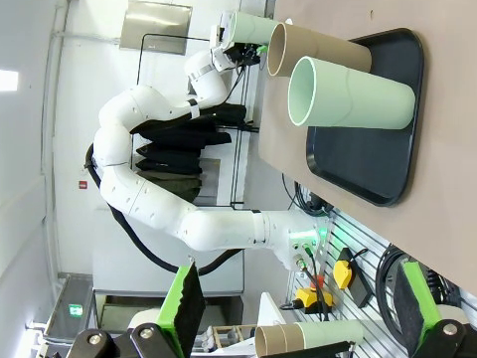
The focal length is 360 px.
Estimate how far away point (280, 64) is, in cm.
51.9
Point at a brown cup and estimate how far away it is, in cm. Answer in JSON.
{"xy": [292, 43], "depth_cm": 50.8}
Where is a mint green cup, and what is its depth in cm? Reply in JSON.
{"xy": [330, 94], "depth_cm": 41.0}
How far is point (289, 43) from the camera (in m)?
0.506
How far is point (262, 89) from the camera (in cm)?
422.5
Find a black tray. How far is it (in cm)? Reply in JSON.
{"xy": [363, 160], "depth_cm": 59.4}
